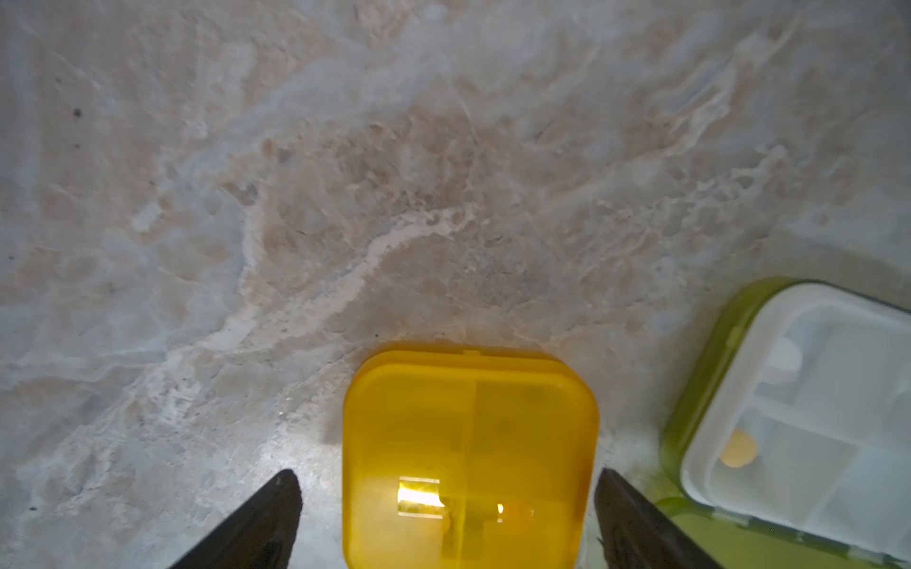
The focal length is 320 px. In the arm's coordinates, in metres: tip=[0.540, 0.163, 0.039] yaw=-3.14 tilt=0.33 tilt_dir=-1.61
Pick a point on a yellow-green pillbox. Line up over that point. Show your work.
Yellow-green pillbox: at (799, 419)
Going straight down, the gripper lands at: (443, 479)
Gap right in the image ≈ 0.107 m
Gap up in the image ≈ 0.019 m
Image right, in the arm's axes = (cos(yaw), sin(yaw)) = (cos(-3.14), sin(-3.14)) = (-1.000, -0.002)
Image up, in the arm's axes = (-sin(yaw), cos(yaw)) = (0.002, -1.000)
Move = gap right × image right + gap up × image up = 0.107 × (-1.000, -0.002) + 0.019 × (0.002, -1.000) = (-0.107, -0.019) m
Target = tip + move = (0.540, 0.163) + (-0.107, -0.019) = (0.433, 0.144) m
Distance to move = √((-0.107)² + (-0.019)²) = 0.109 m
Lined up before moving (within 0.02 m)? 0.109 ≥ 0.02, so no
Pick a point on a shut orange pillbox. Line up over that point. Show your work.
Shut orange pillbox: at (468, 443)
Going straight down, the gripper lands at: (443, 479)
Gap right in the image ≈ 0.008 m
Gap up in the image ≈ 0.012 m
Image right, in the arm's axes = (cos(yaw), sin(yaw)) = (cos(-3.14), sin(-3.14)) = (-1.000, -0.002)
Image up, in the arm's axes = (-sin(yaw), cos(yaw)) = (0.002, -1.000)
Move = gap right × image right + gap up × image up = 0.008 × (-1.000, -0.002) + 0.012 × (0.002, -1.000) = (-0.008, -0.012) m
Target = tip + move = (0.540, 0.163) + (-0.008, -0.012) = (0.532, 0.151) m
Distance to move = √((-0.008)² + (-0.012)²) = 0.014 m
Lined up before moving (within 0.02 m)? 0.014 < 0.02, so yes
